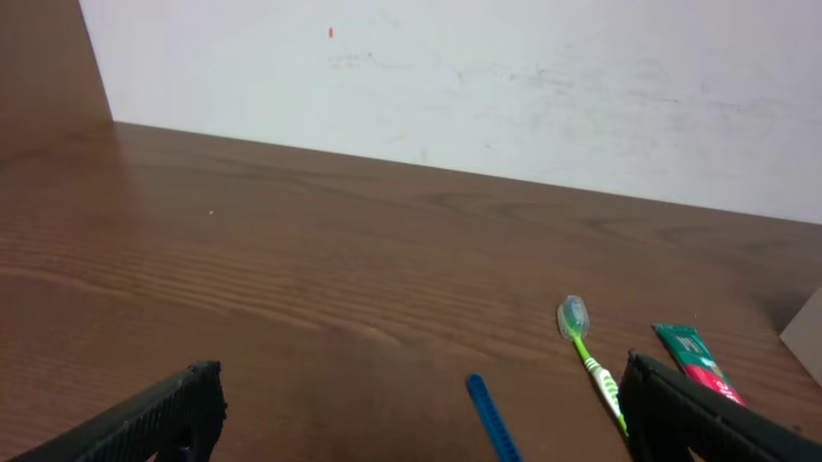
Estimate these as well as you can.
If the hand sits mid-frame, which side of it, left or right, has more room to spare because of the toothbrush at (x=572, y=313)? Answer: left
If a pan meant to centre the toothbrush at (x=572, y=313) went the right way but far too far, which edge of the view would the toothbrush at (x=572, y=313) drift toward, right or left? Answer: left
